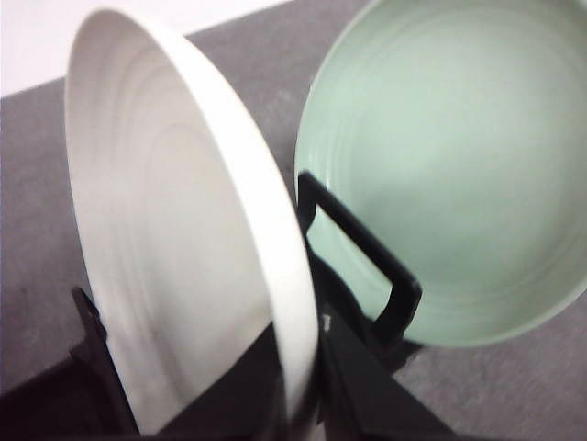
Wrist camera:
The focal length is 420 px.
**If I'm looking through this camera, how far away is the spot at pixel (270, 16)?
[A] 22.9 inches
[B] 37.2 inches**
A

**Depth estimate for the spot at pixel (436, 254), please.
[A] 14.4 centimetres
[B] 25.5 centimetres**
B

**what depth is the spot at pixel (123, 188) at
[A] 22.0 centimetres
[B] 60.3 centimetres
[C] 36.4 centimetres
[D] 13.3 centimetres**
A

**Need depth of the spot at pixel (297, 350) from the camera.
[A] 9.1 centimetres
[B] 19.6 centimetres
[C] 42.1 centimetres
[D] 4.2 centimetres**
A

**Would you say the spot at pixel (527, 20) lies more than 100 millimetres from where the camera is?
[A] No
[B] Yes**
B

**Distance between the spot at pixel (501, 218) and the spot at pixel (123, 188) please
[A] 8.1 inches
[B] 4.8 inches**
A

